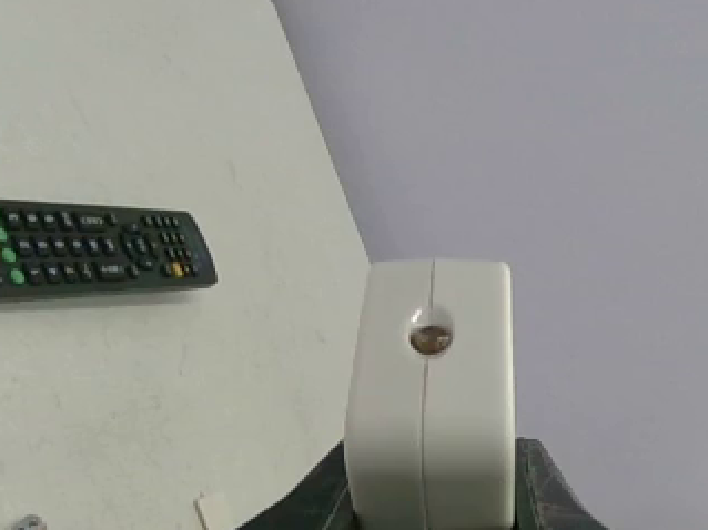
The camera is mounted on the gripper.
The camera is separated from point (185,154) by 630 millimeters.
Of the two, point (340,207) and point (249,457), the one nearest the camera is point (249,457).
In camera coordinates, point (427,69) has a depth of 911 millimeters.
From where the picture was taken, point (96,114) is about 550 millimeters away.
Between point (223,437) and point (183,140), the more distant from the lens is point (183,140).
